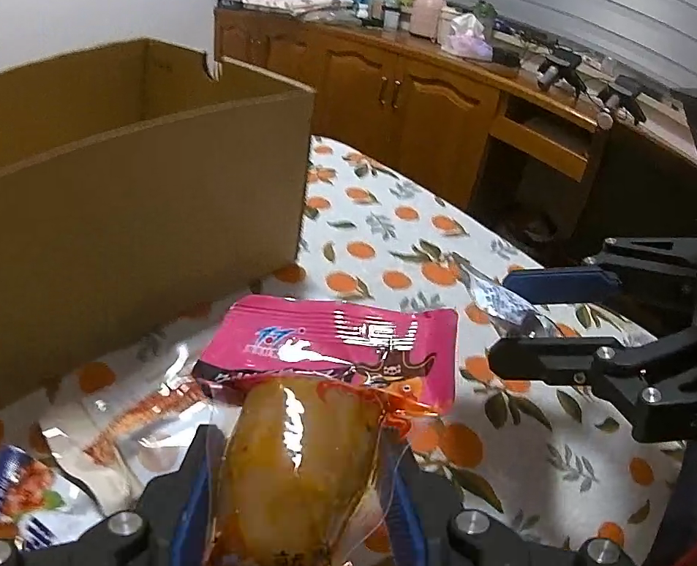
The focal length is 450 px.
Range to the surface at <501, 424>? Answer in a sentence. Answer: The range from the camera to the surface at <501, 424> is 231mm.
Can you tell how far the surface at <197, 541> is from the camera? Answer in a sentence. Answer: The z-distance from the camera to the surface at <197, 541> is 77mm.
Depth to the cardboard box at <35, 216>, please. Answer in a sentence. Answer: The camera is separated from the cardboard box at <35, 216> by 147mm.
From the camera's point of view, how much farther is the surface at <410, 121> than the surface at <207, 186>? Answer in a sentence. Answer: In this image, the surface at <410, 121> is behind the surface at <207, 186> by roughly 1243mm.
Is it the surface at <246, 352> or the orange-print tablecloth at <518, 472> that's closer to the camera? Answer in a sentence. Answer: Checking the surface at <246, 352> against the orange-print tablecloth at <518, 472>, the one with less depth is the surface at <246, 352>.
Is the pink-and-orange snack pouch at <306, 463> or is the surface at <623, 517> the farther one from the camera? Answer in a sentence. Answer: Between the pink-and-orange snack pouch at <306, 463> and the surface at <623, 517>, the greater distance from the camera belongs to the surface at <623, 517>.
